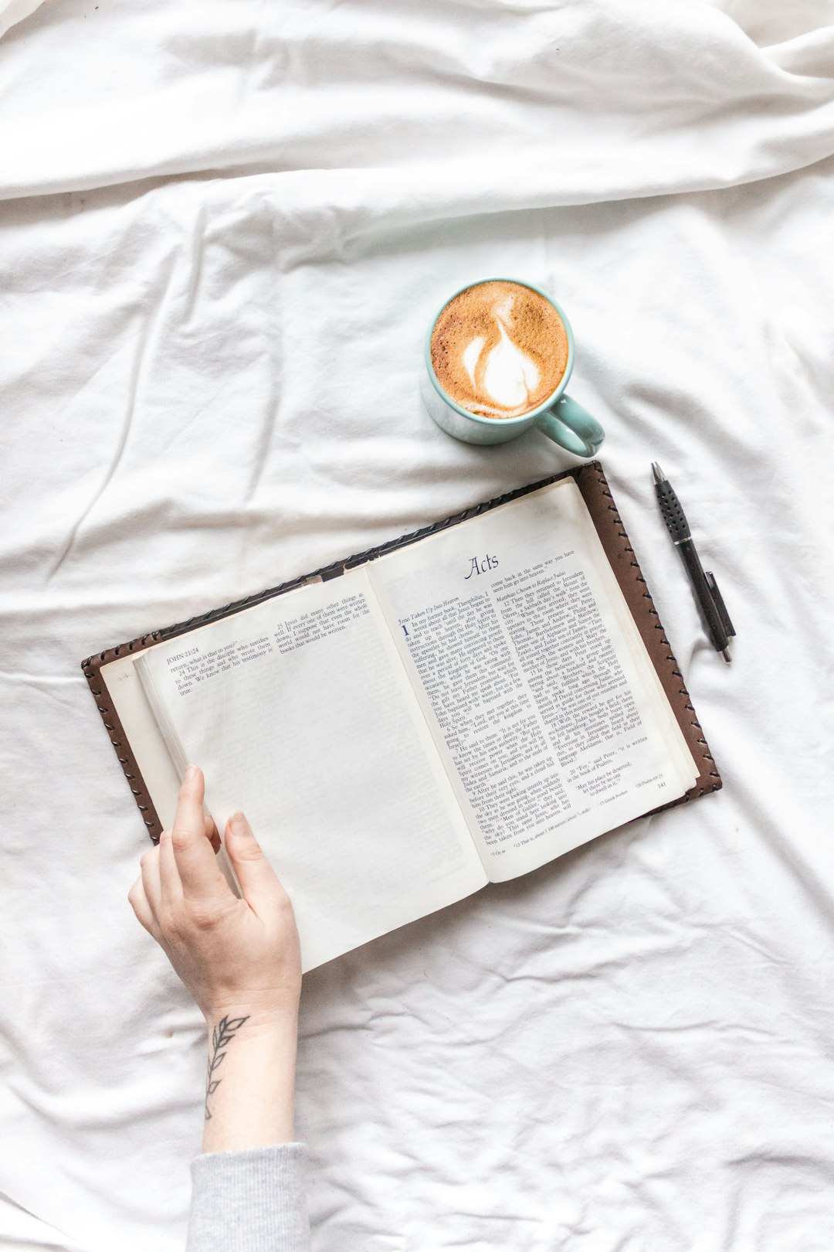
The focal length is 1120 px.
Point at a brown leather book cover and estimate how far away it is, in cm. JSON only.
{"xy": [617, 561], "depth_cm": 73.7}
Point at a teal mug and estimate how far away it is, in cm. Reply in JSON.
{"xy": [506, 428], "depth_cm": 68.3}
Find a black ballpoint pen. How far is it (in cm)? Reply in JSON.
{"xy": [694, 566], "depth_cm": 74.1}
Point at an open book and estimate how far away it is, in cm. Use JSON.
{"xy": [420, 716], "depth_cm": 71.7}
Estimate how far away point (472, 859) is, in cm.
71.4
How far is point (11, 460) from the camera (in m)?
0.717
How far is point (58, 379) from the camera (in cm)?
71.7
